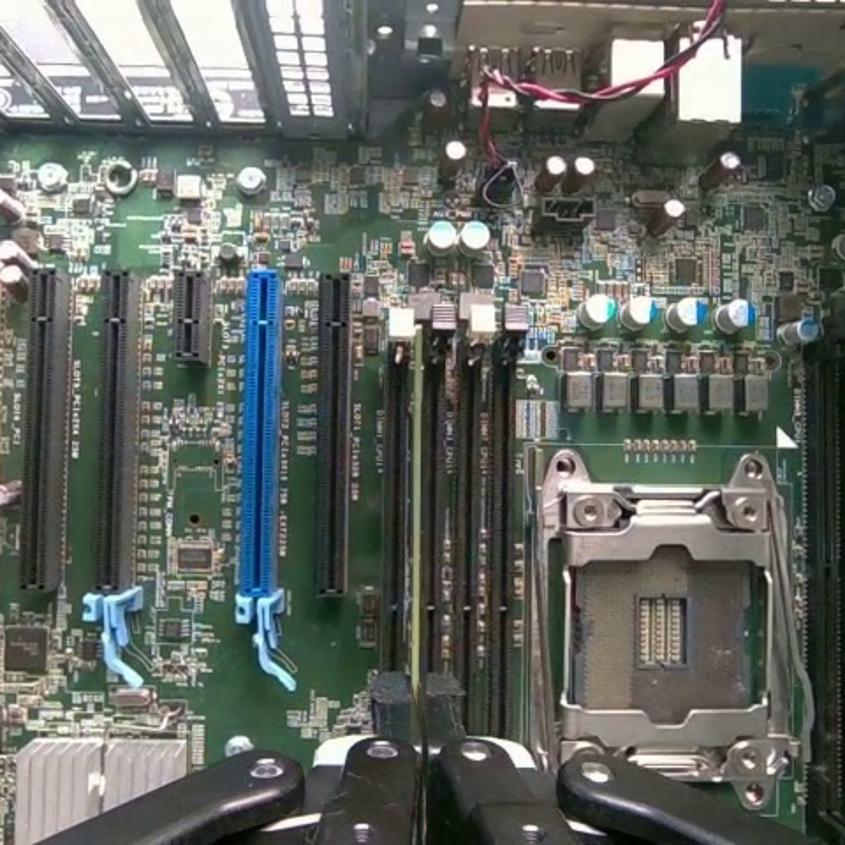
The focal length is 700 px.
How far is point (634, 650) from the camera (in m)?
0.198
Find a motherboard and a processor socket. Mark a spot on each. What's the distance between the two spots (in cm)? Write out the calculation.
Motherboard: at (187, 493), depth ≈ 20.0 cm
Processor socket: at (661, 615), depth ≈ 19.9 cm
Offset across the image ≈ 14.1 cm
Depth offset = 20.0 - 19.9 = 0.1 cm
Distance = √(offset across the image² + depth offset²) = √(14.1² + 0.1²) = 14.1 cm
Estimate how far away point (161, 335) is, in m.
0.202
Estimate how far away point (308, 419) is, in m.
0.202
